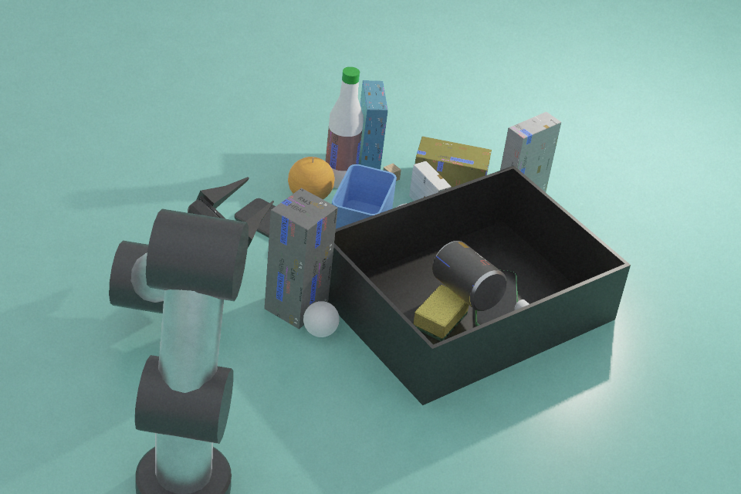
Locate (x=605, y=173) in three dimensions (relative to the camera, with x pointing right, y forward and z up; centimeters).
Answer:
(44.4, 265.5, 13.9)

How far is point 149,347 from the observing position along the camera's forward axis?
2.179m

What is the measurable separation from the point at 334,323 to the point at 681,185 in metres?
0.813

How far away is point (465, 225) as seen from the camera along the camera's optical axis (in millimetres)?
2449

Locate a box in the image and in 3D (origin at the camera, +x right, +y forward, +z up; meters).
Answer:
[373,123], at (0.005, 2.471, 0.218)

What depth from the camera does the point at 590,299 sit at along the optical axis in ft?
7.379

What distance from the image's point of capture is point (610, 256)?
2.285 metres

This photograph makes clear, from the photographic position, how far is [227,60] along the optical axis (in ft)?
9.279

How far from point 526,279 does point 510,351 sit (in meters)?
0.225

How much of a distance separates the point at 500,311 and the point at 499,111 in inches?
23.85

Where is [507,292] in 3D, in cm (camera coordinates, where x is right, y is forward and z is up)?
(22.8, 234.4, -7.7)

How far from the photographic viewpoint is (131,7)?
2950mm

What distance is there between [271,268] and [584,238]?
1.725ft

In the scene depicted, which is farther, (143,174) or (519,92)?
(519,92)

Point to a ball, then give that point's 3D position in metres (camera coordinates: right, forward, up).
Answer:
(321, 319), at (-0.077, 2.197, -0.113)

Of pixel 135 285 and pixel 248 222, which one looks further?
pixel 248 222

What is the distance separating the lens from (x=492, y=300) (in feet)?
7.372

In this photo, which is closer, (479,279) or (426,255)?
(479,279)

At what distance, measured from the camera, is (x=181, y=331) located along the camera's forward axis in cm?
177.6
